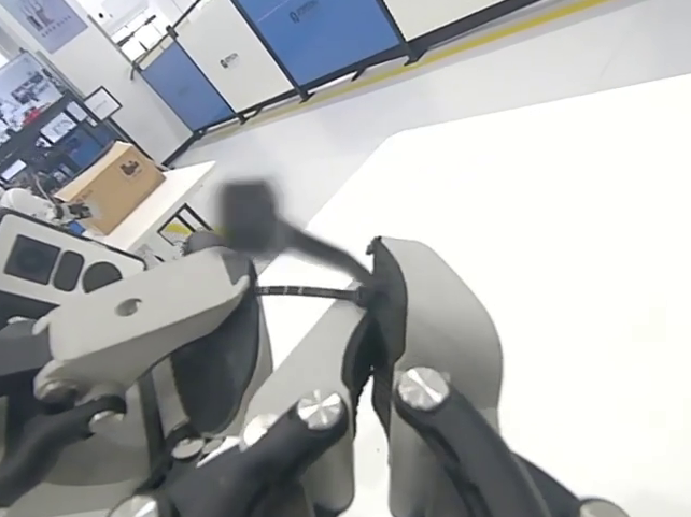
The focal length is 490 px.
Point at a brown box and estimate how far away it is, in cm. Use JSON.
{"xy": [127, 175], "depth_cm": 155.9}
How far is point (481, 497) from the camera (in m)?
0.072
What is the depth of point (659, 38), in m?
1.708
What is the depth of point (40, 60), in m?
3.810
